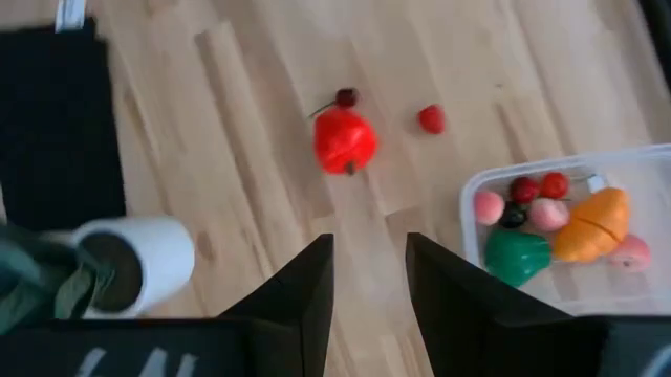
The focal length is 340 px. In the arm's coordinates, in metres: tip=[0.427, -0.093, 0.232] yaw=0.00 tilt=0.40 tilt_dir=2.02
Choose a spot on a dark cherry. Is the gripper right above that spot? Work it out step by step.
Dark cherry: at (344, 98)
Going straight down, the gripper lands at: (396, 207)
Gap right in the image ≈ -0.050 m
Gap up in the image ≈ 0.105 m
Image right, in the arm's axes = (cos(yaw), sin(yaw)) = (cos(0.00), sin(0.00)) = (1.000, 0.000)
Image up, in the arm's axes = (-sin(yaw), cos(yaw)) = (0.000, 1.000)
Move = gap right · image right + gap up · image up = -0.050 · (1.000, 0.000) + 0.105 · (0.000, 1.000) = (-0.050, 0.105) m
New position = tip + move = (0.427, -0.093) + (-0.050, 0.105) = (0.377, 0.012) m
Distance to move = √((-0.050)² + 0.105²) = 0.116 m
Lined up (within 0.02 m)? 0.116 ≥ 0.02, so no
